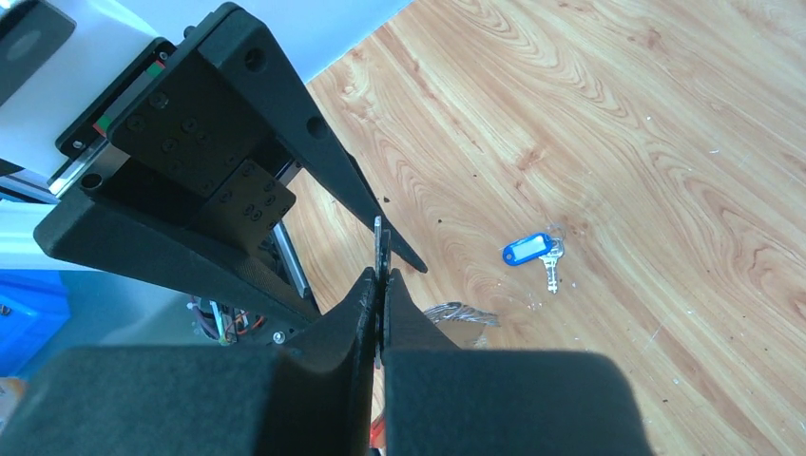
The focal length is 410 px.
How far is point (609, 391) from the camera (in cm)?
3.1
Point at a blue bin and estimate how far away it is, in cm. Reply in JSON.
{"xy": [34, 311], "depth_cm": 56.8}
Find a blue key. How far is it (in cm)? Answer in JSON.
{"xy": [535, 244], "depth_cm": 39.2}
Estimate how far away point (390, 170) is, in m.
0.495
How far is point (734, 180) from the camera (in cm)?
35.2
